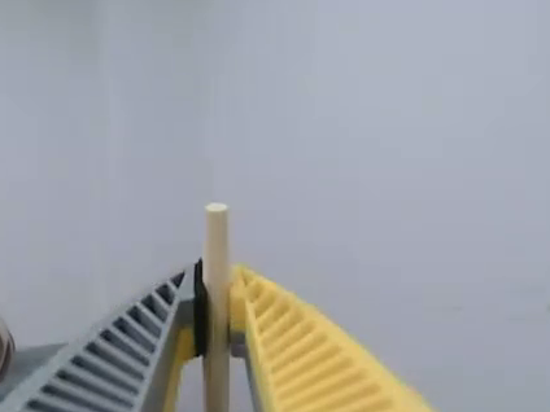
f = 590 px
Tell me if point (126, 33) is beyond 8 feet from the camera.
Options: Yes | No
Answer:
No
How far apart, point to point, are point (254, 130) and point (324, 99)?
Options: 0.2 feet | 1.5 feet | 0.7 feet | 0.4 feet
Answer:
0.7 feet
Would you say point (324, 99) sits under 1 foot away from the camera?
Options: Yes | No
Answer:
No
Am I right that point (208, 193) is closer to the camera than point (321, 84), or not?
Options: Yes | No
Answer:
No
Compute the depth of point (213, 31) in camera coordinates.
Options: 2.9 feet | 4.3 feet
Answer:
4.3 feet
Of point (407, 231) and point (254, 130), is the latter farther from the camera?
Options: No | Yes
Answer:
Yes
